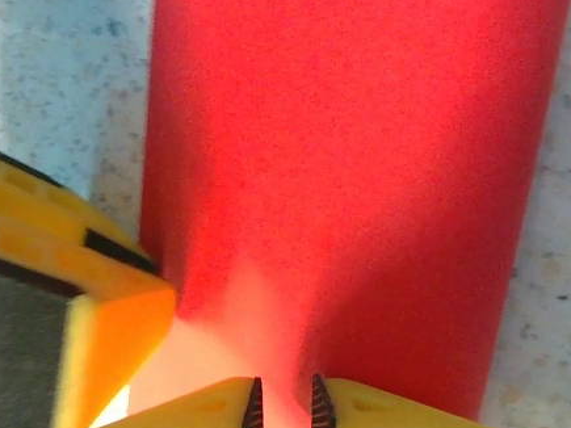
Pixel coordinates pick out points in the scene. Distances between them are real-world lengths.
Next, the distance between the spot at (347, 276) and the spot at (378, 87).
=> About 0.037 m apart.
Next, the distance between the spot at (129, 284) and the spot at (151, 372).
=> About 0.044 m apart.
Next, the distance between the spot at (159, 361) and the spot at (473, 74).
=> About 0.104 m apart.
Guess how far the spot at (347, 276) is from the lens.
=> Roughly 0.103 m from the viewpoint.
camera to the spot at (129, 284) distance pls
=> Its depth is about 0.107 m.
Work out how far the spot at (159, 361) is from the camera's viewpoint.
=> Somewhere near 0.138 m.
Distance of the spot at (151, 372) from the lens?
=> Roughly 0.140 m from the viewpoint.
